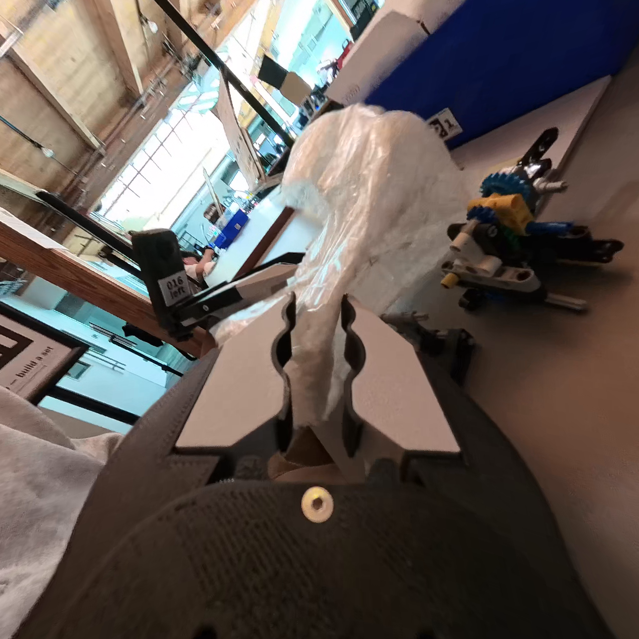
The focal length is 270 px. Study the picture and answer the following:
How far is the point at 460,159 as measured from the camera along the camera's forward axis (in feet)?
0.897

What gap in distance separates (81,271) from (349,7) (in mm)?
6456

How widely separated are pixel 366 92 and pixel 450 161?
233 mm

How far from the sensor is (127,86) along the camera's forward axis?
4.614 m

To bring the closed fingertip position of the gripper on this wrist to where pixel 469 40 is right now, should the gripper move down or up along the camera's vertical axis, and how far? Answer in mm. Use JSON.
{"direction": "up", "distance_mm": 203}

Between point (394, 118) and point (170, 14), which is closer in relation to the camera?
point (394, 118)

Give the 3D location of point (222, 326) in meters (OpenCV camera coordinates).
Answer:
(-0.073, 0.005, 0.203)

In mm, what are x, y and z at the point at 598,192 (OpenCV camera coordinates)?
(156, -71, 150)

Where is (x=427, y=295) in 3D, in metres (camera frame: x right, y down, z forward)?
(0.083, -0.019, 0.206)

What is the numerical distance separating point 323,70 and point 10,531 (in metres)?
6.513

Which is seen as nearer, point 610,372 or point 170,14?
point 610,372

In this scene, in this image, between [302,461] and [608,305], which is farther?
[302,461]

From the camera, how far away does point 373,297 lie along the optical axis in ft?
0.505

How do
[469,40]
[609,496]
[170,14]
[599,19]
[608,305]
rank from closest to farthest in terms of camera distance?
[609,496], [608,305], [599,19], [469,40], [170,14]

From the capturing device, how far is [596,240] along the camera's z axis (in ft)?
0.398

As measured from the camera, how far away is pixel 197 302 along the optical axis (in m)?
0.267

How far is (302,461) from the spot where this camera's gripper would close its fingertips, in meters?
0.161

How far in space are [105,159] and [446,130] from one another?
661.7 centimetres

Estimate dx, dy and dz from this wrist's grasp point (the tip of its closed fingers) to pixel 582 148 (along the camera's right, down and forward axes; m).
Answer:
(0.171, -0.097, 0.022)

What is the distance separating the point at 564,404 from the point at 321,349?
0.105 meters

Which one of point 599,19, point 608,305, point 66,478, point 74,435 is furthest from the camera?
point 74,435

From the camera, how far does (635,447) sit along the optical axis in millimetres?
91

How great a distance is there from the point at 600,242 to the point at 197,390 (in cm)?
17.6

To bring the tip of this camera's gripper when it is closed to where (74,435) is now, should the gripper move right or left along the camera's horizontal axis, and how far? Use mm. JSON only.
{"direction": "left", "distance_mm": 2278}

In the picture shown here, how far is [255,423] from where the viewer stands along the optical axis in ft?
0.224

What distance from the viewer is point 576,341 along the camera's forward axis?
11.9 cm

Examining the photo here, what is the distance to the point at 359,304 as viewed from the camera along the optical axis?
12.2 centimetres
